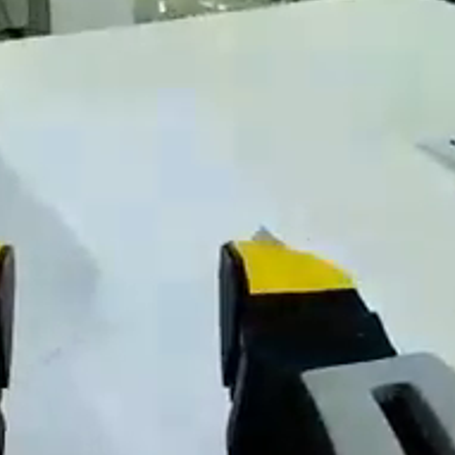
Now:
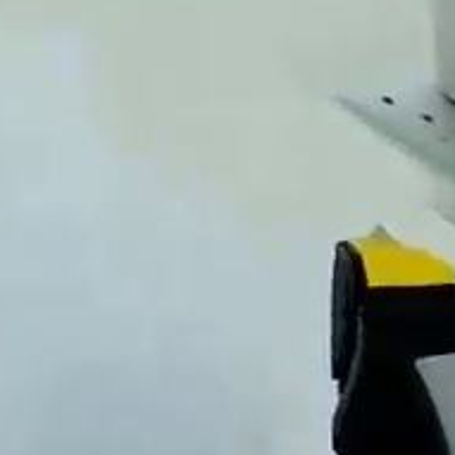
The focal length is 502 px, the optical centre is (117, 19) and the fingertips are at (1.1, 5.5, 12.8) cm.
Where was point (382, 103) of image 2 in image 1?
[449, 145]
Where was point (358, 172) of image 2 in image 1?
[429, 199]
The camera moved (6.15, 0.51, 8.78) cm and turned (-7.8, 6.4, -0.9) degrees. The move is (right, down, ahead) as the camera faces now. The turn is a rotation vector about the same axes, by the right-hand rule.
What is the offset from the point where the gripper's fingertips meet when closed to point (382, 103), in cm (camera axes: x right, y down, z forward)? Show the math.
Same point in image 1: (449, 145)
Lens distortion: too large to triangulate
Depth: about 30.8 cm
Right of the camera: about 18.3 cm
Down from the camera: about 5.8 cm
Offset = (right, down, depth) - fingertips = (18.3, 5.8, 30.8) - (1.1, 5.5, 12.8) = (17.2, 0.3, 18.0) cm
Would closing now pinch that exact spot? no
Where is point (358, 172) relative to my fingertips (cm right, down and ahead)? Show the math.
Same point in image 1: (429, 199)
Lens distortion: too large to triangulate
Depth: about 24.3 cm
Right of the camera: about 13.2 cm
Down from the camera: about 8.4 cm
Offset = (right, down, depth) - fingertips = (13.2, 8.4, 24.3) - (1.1, 5.5, 12.8) = (12.1, 2.9, 11.5) cm
Would closing now pinch that exact spot? no
